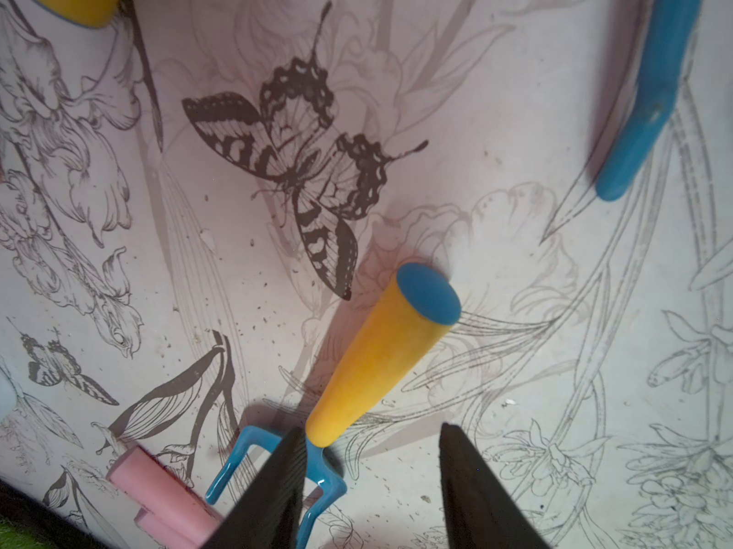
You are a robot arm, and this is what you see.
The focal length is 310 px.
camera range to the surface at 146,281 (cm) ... 17
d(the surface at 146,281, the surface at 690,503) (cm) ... 27
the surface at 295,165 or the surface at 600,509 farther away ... surface at 600,509
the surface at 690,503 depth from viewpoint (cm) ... 13
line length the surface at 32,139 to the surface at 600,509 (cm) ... 31
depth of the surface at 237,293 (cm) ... 15
